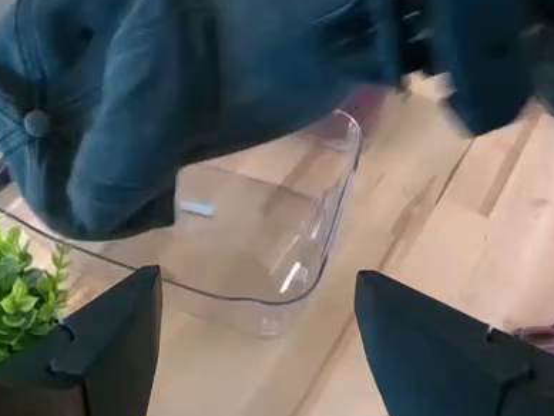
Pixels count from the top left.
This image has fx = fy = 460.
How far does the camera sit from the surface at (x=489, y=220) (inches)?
The depth is 17.3 inches.
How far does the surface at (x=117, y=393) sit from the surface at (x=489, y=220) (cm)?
~42.9 centimetres
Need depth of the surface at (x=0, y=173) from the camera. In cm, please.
Estimated at 43.8 centimetres.
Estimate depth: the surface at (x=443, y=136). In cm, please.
Its depth is about 49.2 centimetres.
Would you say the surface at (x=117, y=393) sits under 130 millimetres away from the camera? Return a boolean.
true
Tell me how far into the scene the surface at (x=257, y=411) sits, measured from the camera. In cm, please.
That's 34.4 centimetres.
